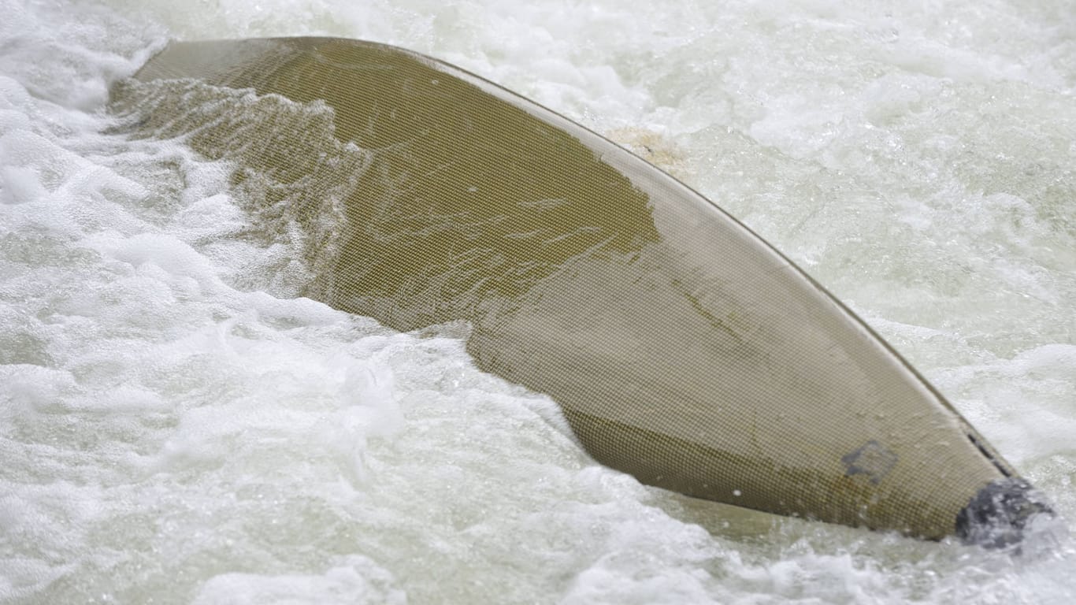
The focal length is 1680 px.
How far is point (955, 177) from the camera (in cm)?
523.6
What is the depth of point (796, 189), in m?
5.132
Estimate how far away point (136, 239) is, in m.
4.601
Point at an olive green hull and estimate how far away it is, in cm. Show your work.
Position in the image: (572, 278)
Endpoints: (165, 52), (972, 498)
Size in the image = sqrt((972 - 165)^2 + (498 - 52)^2) = 922 px
Actual size: about 230.8 cm
Depth = focal length * actual size / size in the image = 1680 * 230.8 / 922 = 420.5 cm
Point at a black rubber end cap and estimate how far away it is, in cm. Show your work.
Position in the image: (1001, 514)
Endpoints: (958, 535), (1040, 493)
Size in the image = sqrt((1040 - 958)^2 + (535 - 493)^2) = 92 px
Actual size: about 19.6 cm
Depth = focal length * actual size / size in the image = 1680 * 19.6 / 92 = 357.9 cm
